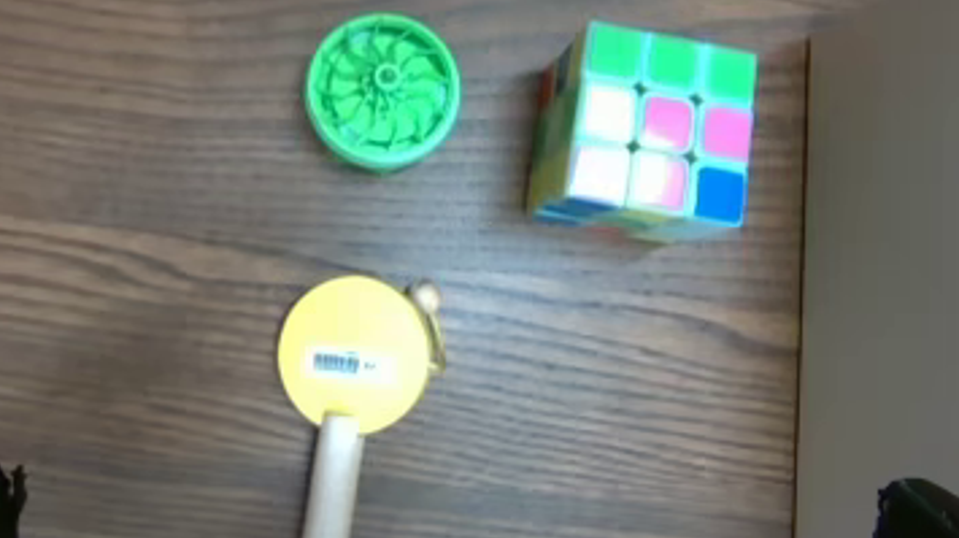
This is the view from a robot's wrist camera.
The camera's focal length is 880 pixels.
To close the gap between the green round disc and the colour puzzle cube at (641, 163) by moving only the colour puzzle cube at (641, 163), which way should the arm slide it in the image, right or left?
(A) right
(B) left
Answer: B
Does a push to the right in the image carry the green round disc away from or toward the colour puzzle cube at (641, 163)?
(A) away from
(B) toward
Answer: B
